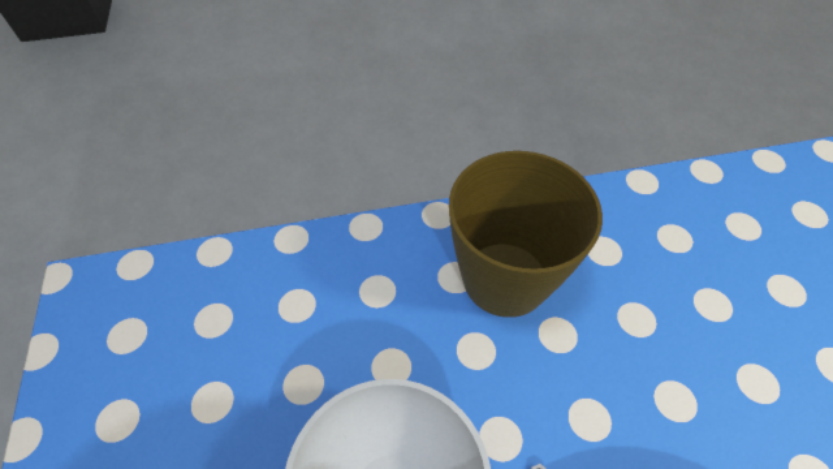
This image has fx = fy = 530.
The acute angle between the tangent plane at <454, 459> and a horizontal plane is 49 degrees.
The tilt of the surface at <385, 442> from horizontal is 37 degrees.
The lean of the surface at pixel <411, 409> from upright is 35 degrees.
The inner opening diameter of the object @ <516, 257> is 8.6 cm.
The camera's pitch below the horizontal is 56 degrees.
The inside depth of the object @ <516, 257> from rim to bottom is 8.5 cm.
